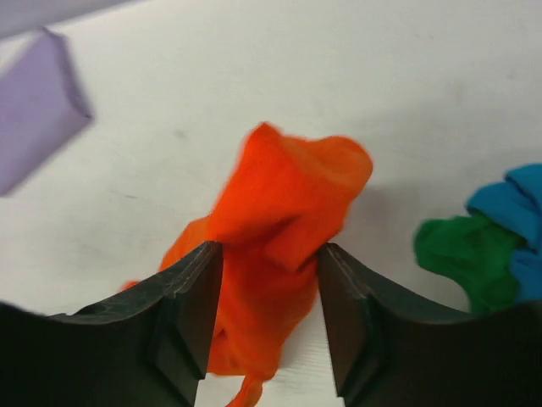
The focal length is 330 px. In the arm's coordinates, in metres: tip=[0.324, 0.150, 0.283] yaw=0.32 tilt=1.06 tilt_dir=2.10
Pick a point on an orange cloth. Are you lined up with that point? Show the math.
Orange cloth: pixel (292, 186)
Spot straight below the gripper: (265, 244)
Error right in the image ≈ 0.015 m
Error up in the image ≈ 0.024 m
Image right, in the arm's axes = (cos(yaw), sin(yaw)) = (cos(0.32), sin(0.32)) = (0.949, 0.315)
Image up, in the arm's axes = (-sin(yaw), cos(yaw)) = (-0.315, 0.949)
Move = error right × image right + error up × image up = 0.015 × (0.949, 0.315) + 0.024 × (-0.315, 0.949) = (0.007, 0.028) m
New position = tip + move = (0.324, 0.150) + (0.007, 0.028) = (0.331, 0.178) m
Distance to move = √(0.007² + 0.028²) = 0.029 m
Lined up (within 0.02 m)? 0.029 ≥ 0.02, so no
